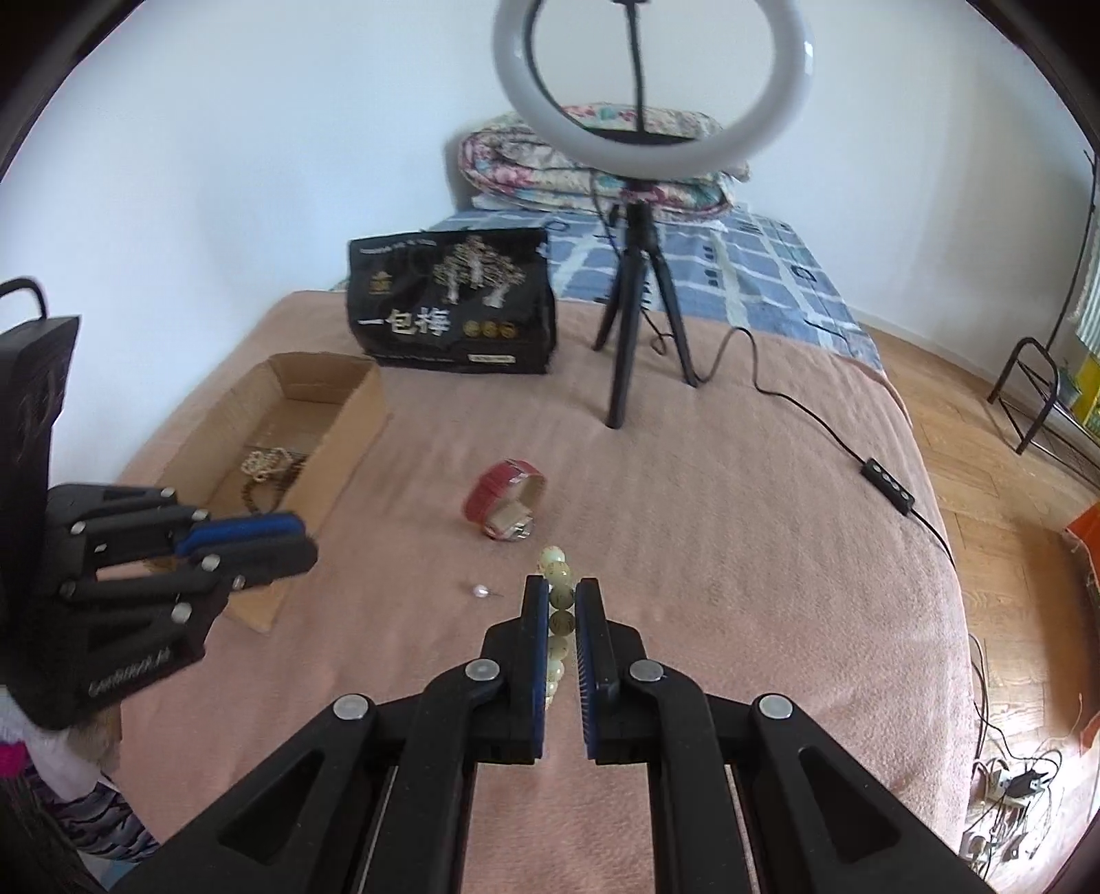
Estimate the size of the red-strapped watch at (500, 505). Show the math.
Physical size ≈ 5.9 cm
Endpoints: (491, 537), (516, 459)
Size in the image = √((516 − 491)² + (537 − 459)²) = 82 px
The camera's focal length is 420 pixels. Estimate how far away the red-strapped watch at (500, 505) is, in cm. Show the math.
Depth = focal length × physical size ÷ size in the image = 420 × 5.9 ÷ 82 = 30.2 cm
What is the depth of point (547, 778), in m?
0.196
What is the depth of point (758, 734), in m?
0.060
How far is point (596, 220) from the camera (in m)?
0.915
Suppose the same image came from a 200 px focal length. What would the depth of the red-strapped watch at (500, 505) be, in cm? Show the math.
Depth = focal length × physical size ÷ size in the image = 200 × 5.9 ÷ 82 = 14.4 cm
